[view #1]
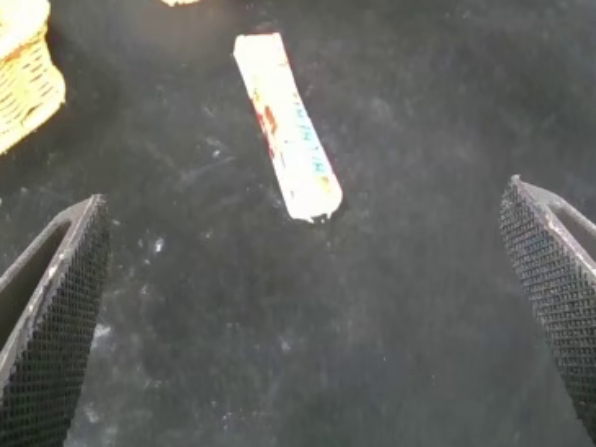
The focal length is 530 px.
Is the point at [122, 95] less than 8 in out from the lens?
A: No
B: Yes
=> A
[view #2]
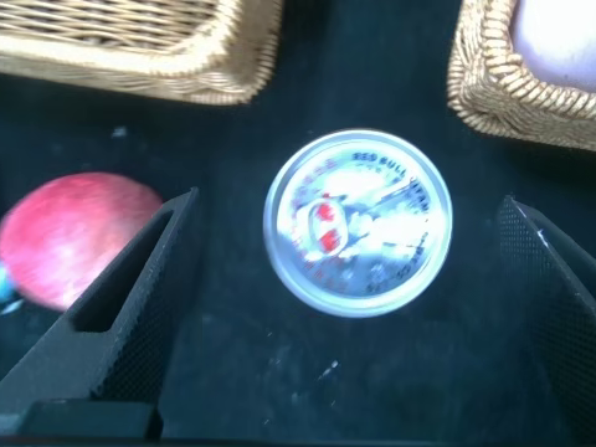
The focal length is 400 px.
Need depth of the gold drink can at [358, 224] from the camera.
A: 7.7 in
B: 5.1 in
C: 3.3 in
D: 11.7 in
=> B
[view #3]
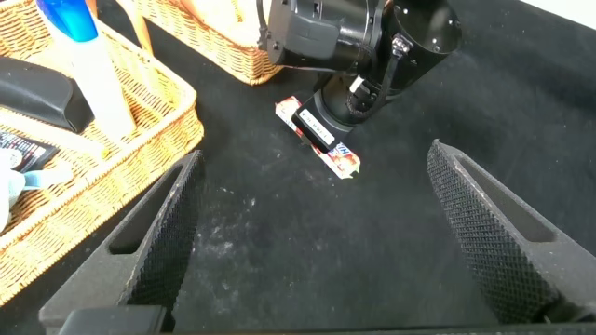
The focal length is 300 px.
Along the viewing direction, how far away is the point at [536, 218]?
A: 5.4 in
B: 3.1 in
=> B
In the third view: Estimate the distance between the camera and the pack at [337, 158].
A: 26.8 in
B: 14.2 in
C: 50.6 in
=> B
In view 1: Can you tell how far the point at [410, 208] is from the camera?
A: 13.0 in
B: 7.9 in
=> A
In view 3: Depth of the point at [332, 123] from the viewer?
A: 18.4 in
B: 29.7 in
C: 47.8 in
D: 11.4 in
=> D
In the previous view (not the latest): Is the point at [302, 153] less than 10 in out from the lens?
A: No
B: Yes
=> B
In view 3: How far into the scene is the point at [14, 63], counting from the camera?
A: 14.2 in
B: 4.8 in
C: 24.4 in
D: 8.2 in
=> A
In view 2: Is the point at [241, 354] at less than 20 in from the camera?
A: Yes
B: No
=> A
